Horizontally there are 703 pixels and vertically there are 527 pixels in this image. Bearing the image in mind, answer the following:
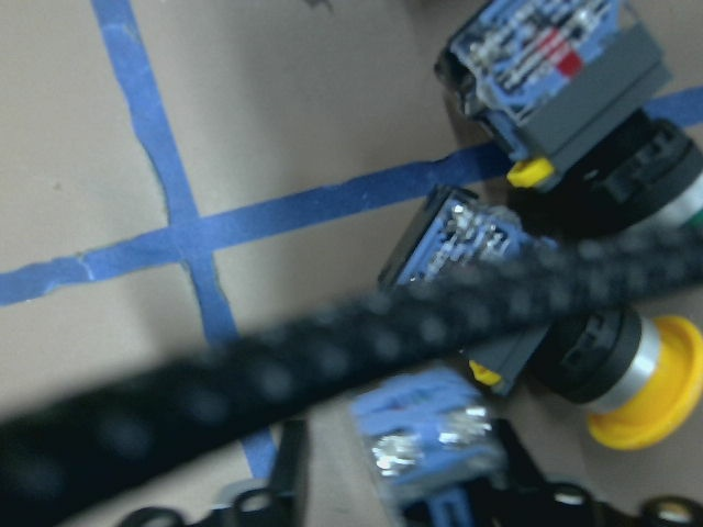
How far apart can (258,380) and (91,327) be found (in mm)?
72

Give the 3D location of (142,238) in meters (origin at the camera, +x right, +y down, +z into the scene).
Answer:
(-0.064, -0.007, 0.151)

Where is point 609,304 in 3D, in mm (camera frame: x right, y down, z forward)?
(67, 11, 135)

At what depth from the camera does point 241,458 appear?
164 mm

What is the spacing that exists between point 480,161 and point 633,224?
0.04 metres

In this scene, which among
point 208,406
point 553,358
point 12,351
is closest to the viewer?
point 208,406

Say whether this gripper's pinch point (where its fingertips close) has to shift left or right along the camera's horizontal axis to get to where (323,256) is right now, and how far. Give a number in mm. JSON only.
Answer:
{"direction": "left", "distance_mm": 22}

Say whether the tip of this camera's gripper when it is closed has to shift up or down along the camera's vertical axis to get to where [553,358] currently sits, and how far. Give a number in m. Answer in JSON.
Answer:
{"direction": "up", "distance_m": 0.033}

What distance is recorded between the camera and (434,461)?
4.99 inches

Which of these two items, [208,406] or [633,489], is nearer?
[208,406]

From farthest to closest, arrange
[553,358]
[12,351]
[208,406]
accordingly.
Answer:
1. [12,351]
2. [553,358]
3. [208,406]

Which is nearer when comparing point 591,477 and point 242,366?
point 242,366

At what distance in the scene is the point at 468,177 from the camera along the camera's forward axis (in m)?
0.15

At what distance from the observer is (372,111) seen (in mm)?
144

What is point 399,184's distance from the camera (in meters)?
0.15

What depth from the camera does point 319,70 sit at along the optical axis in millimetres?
142

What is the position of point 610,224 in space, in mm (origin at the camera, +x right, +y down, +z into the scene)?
(66, -10, 132)

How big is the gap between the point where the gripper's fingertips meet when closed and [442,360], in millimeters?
36

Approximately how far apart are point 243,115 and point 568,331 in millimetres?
107

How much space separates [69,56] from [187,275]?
69mm

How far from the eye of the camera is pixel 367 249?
0.15 m

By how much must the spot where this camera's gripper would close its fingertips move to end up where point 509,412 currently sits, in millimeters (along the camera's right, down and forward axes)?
(37, -10, 3)

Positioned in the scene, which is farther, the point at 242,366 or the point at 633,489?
the point at 633,489

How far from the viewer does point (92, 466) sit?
0.340ft

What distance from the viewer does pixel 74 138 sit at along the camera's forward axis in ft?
0.47

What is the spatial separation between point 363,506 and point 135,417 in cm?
9.0

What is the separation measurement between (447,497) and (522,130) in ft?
0.30
